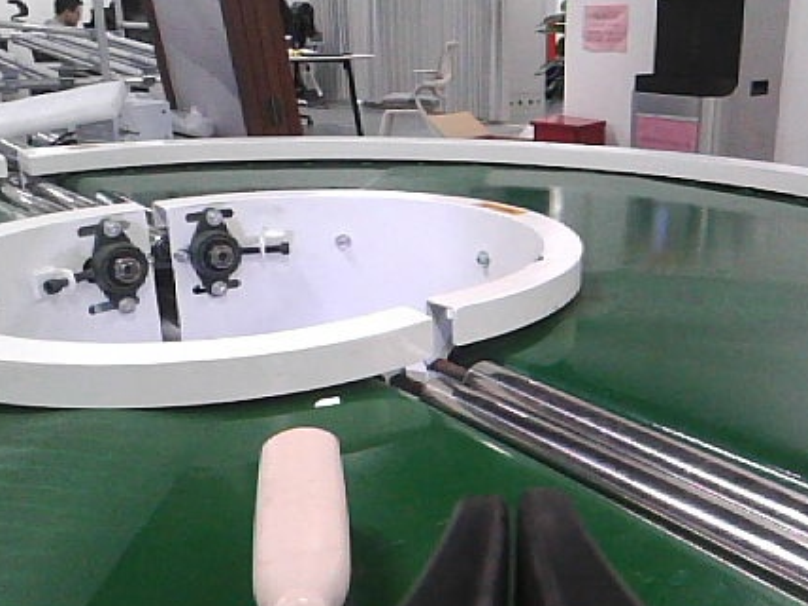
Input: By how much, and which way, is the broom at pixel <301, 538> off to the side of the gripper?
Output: Something like 8.0 cm to the left.
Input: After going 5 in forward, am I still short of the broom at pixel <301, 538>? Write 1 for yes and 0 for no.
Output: 1
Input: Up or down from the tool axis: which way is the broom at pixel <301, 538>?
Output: The gripper should go down.
